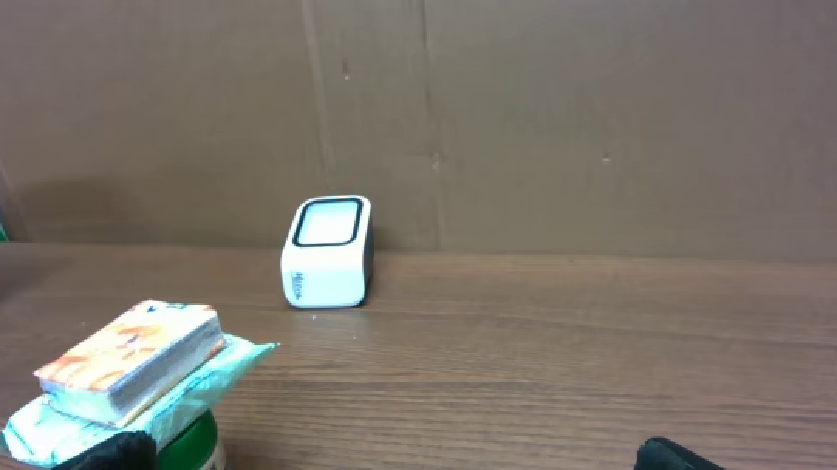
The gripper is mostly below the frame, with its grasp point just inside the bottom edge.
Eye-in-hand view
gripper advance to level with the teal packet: 10.5 cm
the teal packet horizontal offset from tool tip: Left 16.3 cm
